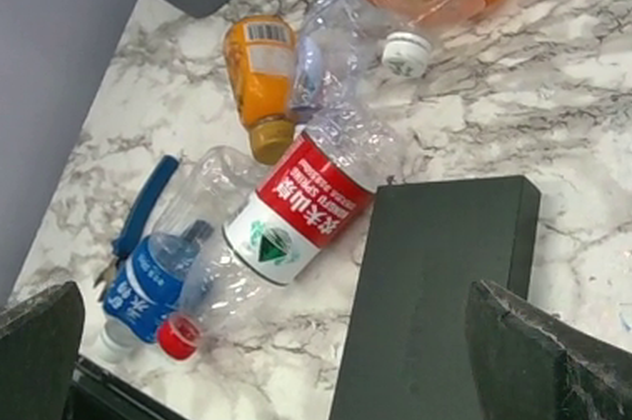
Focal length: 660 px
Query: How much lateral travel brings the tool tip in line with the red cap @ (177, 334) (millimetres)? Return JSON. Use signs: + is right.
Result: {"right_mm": -79}
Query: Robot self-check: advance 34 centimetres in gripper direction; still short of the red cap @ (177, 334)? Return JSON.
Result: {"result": false}
